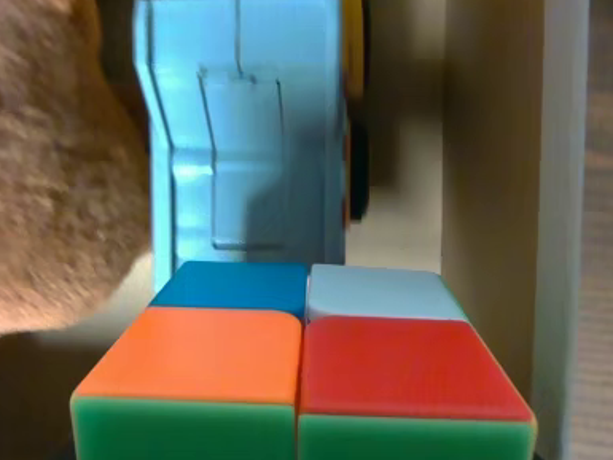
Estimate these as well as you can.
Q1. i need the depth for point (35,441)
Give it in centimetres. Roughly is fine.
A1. 20 centimetres

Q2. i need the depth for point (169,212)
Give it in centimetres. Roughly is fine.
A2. 12 centimetres

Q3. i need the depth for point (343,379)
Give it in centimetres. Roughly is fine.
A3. 6 centimetres

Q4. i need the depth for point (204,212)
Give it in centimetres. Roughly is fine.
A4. 12 centimetres

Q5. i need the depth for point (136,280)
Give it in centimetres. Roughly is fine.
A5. 19 centimetres

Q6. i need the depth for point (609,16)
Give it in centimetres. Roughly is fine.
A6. 18 centimetres

